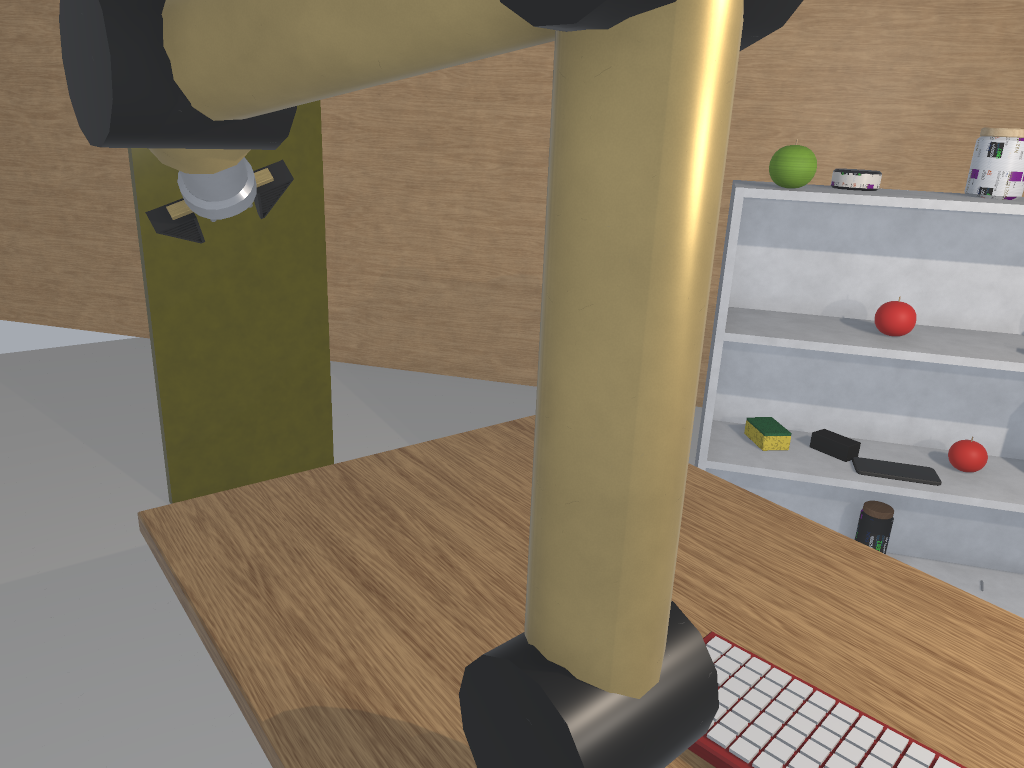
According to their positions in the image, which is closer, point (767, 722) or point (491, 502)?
point (767, 722)

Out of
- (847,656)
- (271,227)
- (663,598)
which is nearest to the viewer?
(663,598)

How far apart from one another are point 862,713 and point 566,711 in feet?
1.14

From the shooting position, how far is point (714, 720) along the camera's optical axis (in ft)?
1.95

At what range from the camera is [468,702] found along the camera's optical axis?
46.0cm

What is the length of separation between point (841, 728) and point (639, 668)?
0.28m

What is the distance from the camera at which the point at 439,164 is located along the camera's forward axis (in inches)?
130.25

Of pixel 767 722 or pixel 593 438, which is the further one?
pixel 767 722

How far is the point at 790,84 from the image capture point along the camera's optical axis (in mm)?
2875

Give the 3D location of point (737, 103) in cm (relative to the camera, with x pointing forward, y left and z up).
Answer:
(294.0, -88.1, 109.6)

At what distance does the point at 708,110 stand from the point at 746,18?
53 millimetres

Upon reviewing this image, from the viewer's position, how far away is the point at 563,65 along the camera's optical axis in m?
0.34

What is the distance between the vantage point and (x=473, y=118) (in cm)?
321.1

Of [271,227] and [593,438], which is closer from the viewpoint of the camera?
[593,438]

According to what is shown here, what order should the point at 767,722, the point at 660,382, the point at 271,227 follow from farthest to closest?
the point at 271,227
the point at 767,722
the point at 660,382

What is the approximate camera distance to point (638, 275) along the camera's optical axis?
34.0cm

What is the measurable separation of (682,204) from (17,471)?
2770 millimetres

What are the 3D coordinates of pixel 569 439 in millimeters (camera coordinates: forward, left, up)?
(376, -29, -28)

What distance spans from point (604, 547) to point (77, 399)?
3.29 metres

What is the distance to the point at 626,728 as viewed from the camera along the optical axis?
41.0 cm

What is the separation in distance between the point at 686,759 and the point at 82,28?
0.66 m

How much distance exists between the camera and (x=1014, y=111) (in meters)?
2.72

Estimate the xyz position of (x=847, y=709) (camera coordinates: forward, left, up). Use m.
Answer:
(0.610, -0.272, -0.264)
